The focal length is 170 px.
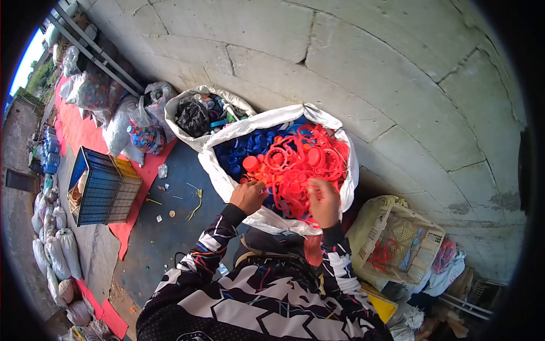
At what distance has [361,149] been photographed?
66.2cm

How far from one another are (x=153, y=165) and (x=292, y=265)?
159.0 centimetres

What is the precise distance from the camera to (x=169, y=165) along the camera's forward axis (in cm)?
146.3

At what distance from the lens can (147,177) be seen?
1.469 meters

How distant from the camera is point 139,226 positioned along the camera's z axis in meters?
1.449

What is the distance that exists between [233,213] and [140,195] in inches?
65.18

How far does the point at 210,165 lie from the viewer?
0.571 meters

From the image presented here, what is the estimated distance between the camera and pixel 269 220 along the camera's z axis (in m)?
0.496

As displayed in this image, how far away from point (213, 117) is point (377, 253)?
1.104 meters

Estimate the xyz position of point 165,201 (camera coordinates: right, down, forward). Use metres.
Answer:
(-0.956, 0.286, 1.433)

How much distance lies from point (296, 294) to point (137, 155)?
1802mm

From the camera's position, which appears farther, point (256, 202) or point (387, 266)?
point (387, 266)

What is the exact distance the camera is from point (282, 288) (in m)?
0.282

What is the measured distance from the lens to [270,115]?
23.00 inches

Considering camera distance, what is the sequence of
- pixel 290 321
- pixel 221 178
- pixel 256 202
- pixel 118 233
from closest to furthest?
1. pixel 290 321
2. pixel 256 202
3. pixel 221 178
4. pixel 118 233

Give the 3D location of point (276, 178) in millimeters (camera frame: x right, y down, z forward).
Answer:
(32, 25, 593)

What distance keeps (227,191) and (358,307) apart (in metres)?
0.499

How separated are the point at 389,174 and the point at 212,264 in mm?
807

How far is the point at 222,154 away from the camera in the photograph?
59.2 cm

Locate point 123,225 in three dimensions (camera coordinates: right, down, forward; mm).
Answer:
(-1653, 625, 1420)

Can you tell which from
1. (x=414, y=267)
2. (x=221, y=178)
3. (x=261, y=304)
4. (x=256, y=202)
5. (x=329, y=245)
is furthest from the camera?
(x=414, y=267)

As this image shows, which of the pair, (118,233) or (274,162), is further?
(118,233)

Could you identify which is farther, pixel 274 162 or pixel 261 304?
pixel 274 162
